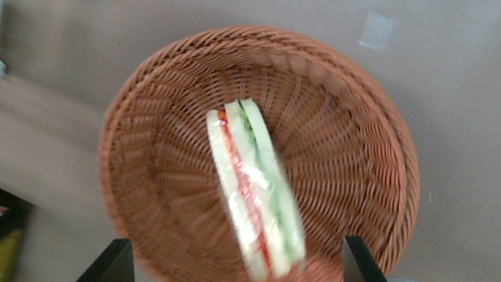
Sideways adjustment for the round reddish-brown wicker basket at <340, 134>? Right by 3.4 inches.
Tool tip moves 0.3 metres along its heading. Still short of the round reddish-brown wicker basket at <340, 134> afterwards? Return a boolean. False
